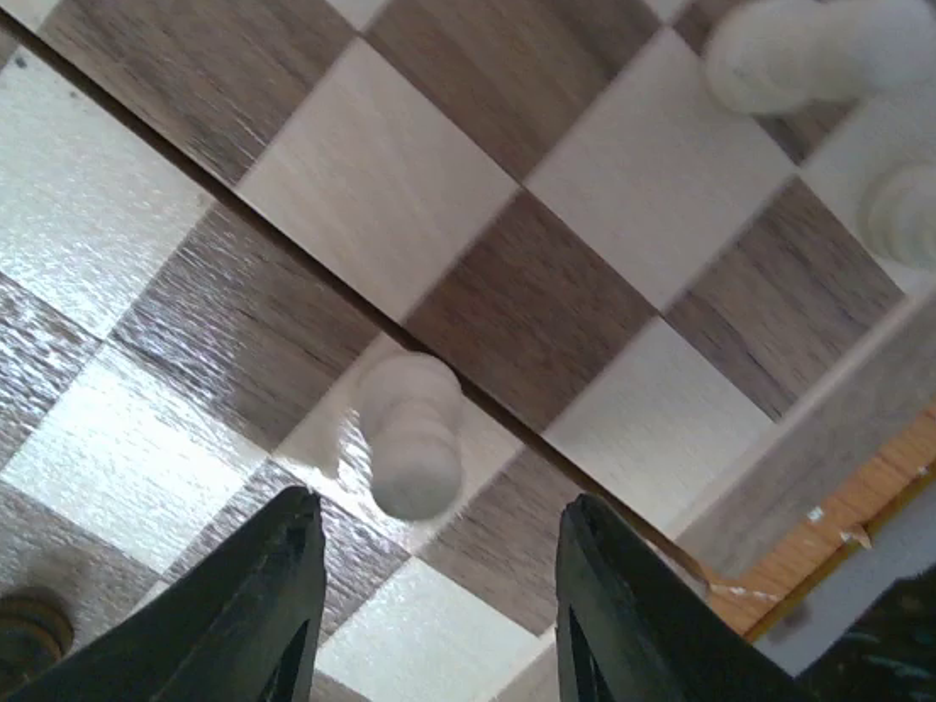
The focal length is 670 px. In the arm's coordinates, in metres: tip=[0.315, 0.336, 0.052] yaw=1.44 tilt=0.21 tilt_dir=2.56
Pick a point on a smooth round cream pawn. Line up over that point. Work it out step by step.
Smooth round cream pawn: pixel (409, 395)
Spot straight below the gripper: (442, 465)
Error right in the picture ≈ -0.005 m
Error up in the picture ≈ 0.016 m
Picture right, in the arm's axes = (cos(yaw), sin(yaw)) = (cos(1.44), sin(1.44)) = (0.130, 0.991)
Picture up, in the arm's axes = (-sin(yaw), cos(yaw)) = (-0.991, 0.130)
Move = error right × picture right + error up × picture up = -0.005 × (0.130, 0.991) + 0.016 × (-0.991, 0.130) = (-0.017, -0.003) m
Goal = tip + move = (0.315, 0.336) + (-0.017, -0.003) = (0.298, 0.333) m
Length of the move = √((-0.017)² + (-0.003)²) = 0.017 m
Lined up before the move (within 0.02 m)? 0.017 < 0.02, so yes
